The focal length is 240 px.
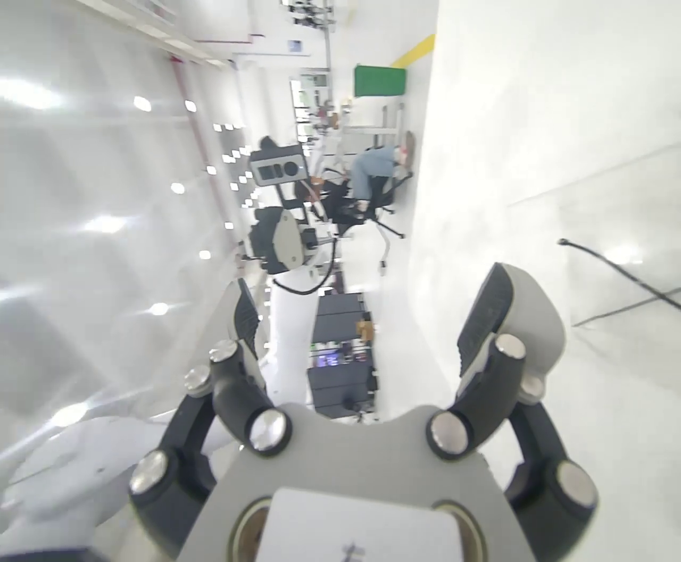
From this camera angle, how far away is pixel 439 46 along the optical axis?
32.4cm

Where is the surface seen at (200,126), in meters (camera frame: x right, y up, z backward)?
(-3.954, 3.353, -5.842)

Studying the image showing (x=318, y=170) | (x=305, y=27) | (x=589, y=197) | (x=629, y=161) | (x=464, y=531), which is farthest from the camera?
(x=305, y=27)

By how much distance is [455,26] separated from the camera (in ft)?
0.936

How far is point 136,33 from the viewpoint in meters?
4.450

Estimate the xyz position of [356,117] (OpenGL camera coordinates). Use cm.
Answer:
(-7.5, 247.5, -402.8)

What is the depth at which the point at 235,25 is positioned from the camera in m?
5.179

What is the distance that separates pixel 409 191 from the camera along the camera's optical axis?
2.389m

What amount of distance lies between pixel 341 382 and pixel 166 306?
153.73 inches

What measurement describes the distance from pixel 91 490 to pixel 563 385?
583 mm

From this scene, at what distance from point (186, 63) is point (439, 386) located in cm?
821.3

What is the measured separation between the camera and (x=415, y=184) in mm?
2228

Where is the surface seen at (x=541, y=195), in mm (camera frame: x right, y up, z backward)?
(138, 52, -180)

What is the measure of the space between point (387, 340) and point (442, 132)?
12.101 feet

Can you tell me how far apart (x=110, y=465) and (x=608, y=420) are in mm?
585

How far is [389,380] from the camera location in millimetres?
3817

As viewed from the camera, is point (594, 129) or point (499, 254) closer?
point (594, 129)

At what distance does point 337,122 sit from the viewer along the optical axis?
2497 mm

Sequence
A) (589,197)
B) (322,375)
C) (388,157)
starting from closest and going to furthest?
(589,197) → (388,157) → (322,375)

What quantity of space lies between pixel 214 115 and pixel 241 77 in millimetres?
1120

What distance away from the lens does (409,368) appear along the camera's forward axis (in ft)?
9.087

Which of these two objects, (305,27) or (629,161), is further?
(305,27)

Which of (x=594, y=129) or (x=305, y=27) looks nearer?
(x=594, y=129)
